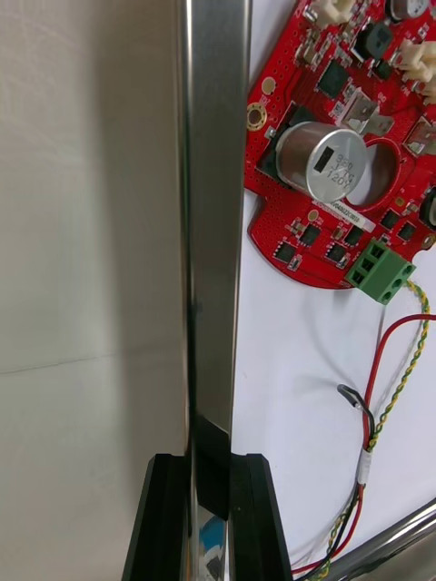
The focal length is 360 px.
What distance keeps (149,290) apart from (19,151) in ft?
0.188

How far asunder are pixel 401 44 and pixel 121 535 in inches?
9.44

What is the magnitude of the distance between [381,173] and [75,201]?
0.381ft

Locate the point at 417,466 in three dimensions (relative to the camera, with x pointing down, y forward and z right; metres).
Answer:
(0.123, 0.248, 0.145)

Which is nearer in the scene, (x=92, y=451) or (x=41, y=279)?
(x=41, y=279)

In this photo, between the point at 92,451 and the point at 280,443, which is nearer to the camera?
the point at 92,451

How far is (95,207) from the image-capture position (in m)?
0.110

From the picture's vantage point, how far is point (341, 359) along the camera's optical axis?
17.9 centimetres

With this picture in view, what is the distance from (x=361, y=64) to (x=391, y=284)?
0.086 m

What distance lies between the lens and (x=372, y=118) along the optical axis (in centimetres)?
13.0

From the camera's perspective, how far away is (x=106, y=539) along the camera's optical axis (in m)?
0.174

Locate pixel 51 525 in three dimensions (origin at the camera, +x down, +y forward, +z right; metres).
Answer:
(0.105, 0.158, -0.071)

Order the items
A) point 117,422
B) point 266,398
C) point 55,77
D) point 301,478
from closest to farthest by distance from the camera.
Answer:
point 55,77 < point 117,422 < point 266,398 < point 301,478

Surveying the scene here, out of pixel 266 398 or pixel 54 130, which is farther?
pixel 266 398

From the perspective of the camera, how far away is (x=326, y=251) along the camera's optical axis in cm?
14.8

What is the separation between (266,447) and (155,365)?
88 millimetres

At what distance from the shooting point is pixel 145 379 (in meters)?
0.142

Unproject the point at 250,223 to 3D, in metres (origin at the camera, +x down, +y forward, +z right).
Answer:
(-0.025, 0.133, 0.015)

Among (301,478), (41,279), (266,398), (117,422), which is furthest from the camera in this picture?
(301,478)

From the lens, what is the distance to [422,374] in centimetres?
20.5

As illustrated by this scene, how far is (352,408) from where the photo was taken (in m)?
0.198

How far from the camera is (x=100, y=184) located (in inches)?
4.26
